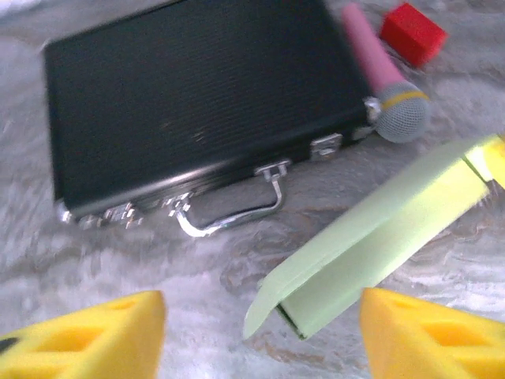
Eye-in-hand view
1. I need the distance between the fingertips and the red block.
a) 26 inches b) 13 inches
b
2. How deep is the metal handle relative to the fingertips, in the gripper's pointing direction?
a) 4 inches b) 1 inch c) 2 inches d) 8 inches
d
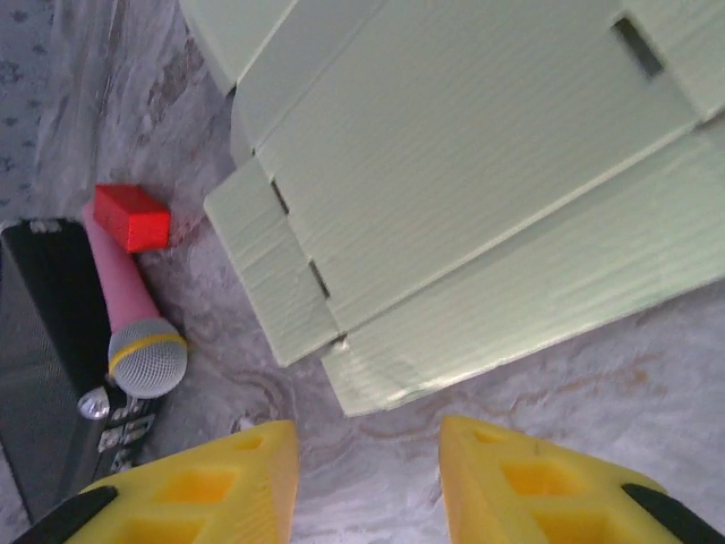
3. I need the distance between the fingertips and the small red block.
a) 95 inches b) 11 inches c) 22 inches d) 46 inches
b
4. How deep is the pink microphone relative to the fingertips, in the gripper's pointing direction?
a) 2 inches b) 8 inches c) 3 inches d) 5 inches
b
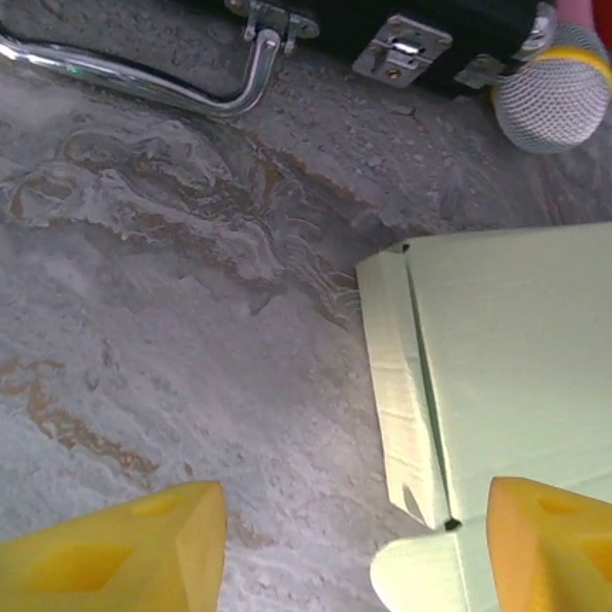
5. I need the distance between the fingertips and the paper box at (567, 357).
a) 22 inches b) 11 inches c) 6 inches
c
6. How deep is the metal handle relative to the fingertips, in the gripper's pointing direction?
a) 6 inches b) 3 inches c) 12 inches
a
